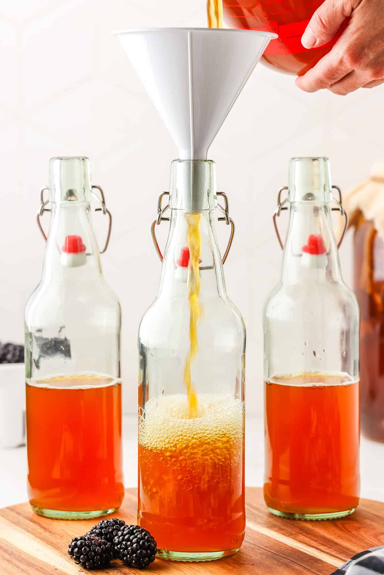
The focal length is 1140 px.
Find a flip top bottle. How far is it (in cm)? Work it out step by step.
Position in the image: (193, 384)
Opposite edges: (193, 163), (193, 559)
Apparent size = 559 − 163 = 396 px
True size ≈ 26.2 cm
Depth = focal length × true size ÷ apparent size = 1140 × 26.2 ÷ 396 = 75.4 cm
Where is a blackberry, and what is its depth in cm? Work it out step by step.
Position in the image: (90, 552)
Opposite edges: (68, 547), (111, 557)
Apparent size = √((111 − 68)² + (557 − 547)²) = 44 px
True size ≈ 2.8 cm
Depth = focal length × true size ÷ apparent size = 1140 × 2.8 ÷ 44 = 72.5 cm
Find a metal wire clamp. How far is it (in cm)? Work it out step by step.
Position in the image: (167, 219)
Opposite edges: (152, 222), (234, 222)
Apparent size = 234 − 152 = 82 px
True size ≈ 5.6 cm
Depth = focal length × true size ÷ apparent size = 1140 × 5.6 ÷ 82 = 77.9 cm
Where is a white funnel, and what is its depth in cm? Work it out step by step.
Position in the image: (194, 77)
Opposite edges: (188, 159), (197, 28)
Apparent size = √((197 − 188)² + (159 − 28)²) = 131 px
True size ≈ 8.4 cm
Depth = focal length × true size ÷ apparent size = 1140 × 8.4 ÷ 131 = 73.1 cm
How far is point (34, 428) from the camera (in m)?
0.826
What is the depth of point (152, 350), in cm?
75.5
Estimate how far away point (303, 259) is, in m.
0.836
